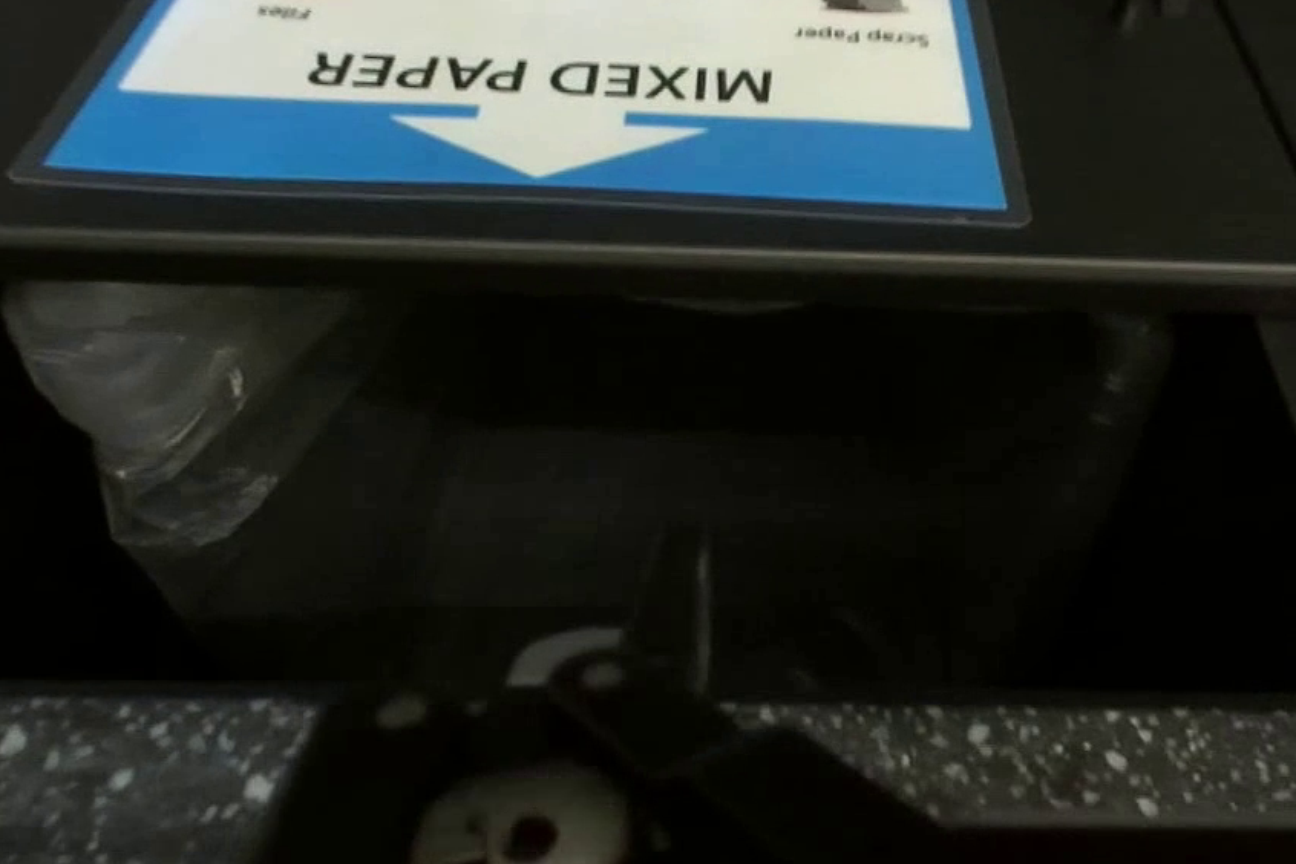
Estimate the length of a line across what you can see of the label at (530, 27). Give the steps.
Physical size ≈ 28.4 cm
Edge pixels: (142, 11), (988, 46)
Size in the image = sqrt((988 - 142)^2 + (46 - 11)^2) = 847 px
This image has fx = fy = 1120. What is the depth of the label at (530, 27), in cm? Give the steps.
Distance from the camera = focal length * physical size / size in the image = 1120 * 28.4 / 847 = 37.6 cm
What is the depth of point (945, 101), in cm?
36.7
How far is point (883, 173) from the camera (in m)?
0.342
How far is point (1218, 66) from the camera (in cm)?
39.3
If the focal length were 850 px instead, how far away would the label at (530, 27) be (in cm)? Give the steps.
Distance from the camera = focal length * physical size / size in the image = 850 * 28.4 / 847 = 28.5 cm
